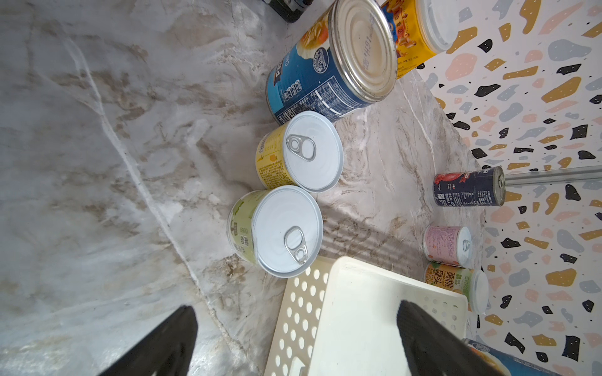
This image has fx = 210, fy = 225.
- The pink can seen at (446, 243): how far in front of the fingers, along the direction the hand points? (in centimeters)
- about 26.7 centimetres
- Estimate the straight-line distance from the gripper tips to the yellow can seen at (299, 152). (in centimeters)
- about 13.3 centimetres
- Horizontal alignment with the pink can seen at (446, 243) requires moving which way, left or right?
- right
